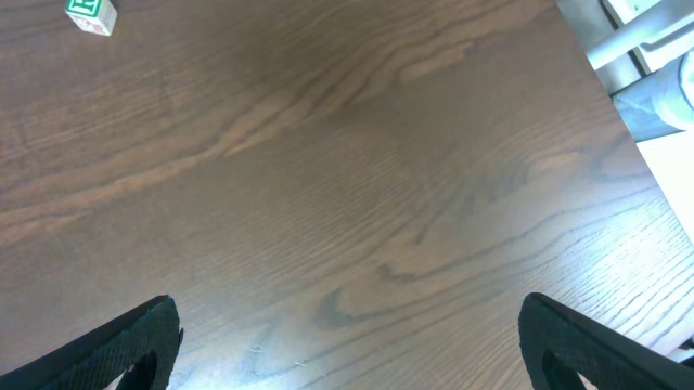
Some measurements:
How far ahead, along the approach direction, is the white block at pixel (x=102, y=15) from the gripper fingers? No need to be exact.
13 inches
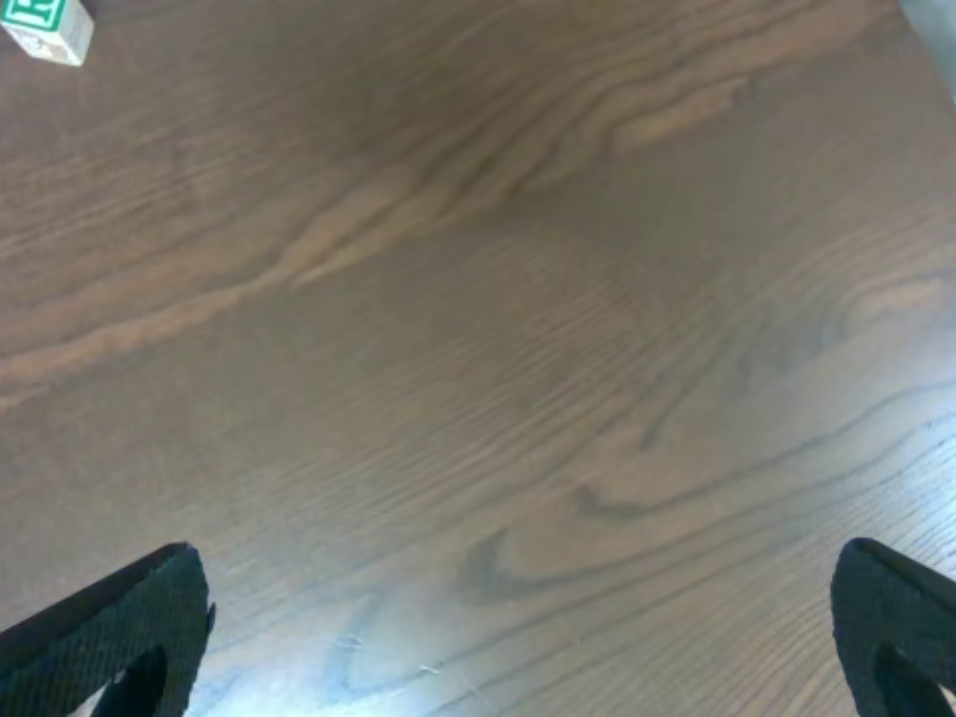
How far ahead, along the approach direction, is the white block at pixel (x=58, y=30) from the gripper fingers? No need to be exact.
12 inches
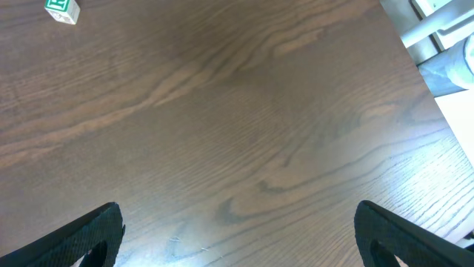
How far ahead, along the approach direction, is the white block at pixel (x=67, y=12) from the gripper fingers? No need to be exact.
12 inches
